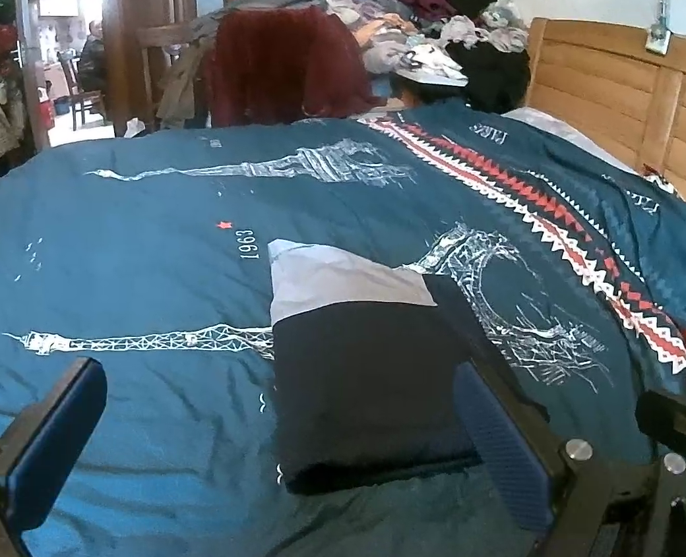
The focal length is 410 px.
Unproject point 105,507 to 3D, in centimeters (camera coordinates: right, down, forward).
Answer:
(-17.9, 18.9, 24.6)

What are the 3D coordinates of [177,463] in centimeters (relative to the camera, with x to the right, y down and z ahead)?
(-13.3, 15.9, 29.8)

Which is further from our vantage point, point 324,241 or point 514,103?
point 514,103

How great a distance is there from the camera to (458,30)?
1281 millimetres

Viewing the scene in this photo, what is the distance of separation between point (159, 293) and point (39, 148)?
74.22 inches

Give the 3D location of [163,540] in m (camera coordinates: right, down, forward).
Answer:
(-0.125, 0.203, 0.239)

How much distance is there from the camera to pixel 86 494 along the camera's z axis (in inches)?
9.85

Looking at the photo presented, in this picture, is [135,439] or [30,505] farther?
[135,439]

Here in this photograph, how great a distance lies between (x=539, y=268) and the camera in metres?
0.564

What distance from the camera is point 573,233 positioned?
0.639 meters

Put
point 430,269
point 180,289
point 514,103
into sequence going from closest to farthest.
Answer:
point 180,289, point 430,269, point 514,103

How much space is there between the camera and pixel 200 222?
0.632m

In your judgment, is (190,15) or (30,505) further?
(190,15)

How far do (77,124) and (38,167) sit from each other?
2.658 metres

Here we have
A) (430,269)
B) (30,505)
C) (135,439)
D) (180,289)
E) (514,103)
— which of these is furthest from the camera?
(514,103)

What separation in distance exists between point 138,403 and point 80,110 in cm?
364.7

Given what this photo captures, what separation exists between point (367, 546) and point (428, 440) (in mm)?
105

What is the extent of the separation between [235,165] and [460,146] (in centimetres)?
57.7

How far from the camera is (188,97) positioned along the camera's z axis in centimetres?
130.6

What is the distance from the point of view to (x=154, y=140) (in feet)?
3.256

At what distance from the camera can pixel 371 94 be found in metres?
1.398

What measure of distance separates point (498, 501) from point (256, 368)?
269mm

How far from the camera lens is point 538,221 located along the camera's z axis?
669 millimetres
